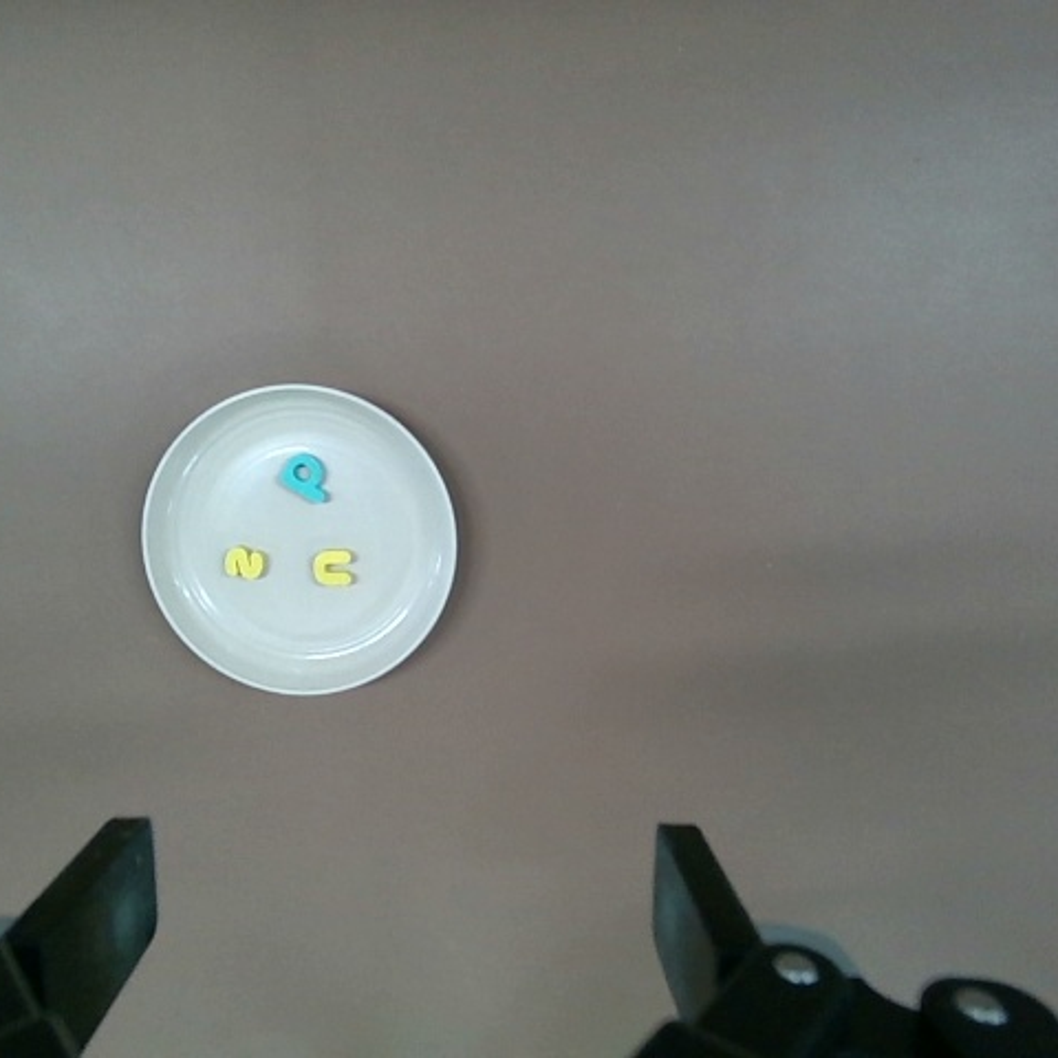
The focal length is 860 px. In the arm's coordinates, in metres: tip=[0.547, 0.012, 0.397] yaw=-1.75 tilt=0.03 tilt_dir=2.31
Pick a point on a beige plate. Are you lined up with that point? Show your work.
Beige plate: at (397, 474)
Spot straight below the gripper: (456, 543)
Offset right in the image ≈ -0.037 m
Offset up in the image ≈ 0.042 m
Image right, in the arm's axes = (cos(yaw), sin(yaw)) = (cos(-1.75), sin(-1.75)) = (-0.178, -0.984)
Image up, in the arm's axes = (-sin(yaw), cos(yaw)) = (0.984, -0.178)
Move = offset right × image right + offset up × image up = -0.037 × (-0.178, -0.984) + 0.042 × (0.984, -0.178) = (0.048, 0.029) m
New position = tip + move = (0.547, 0.012) + (0.048, 0.029) = (0.595, 0.041) m
Length of the move = √(0.048² + 0.029²) = 0.056 m
Lined up (within 0.02 m)? 0.056 ≥ 0.02, so no
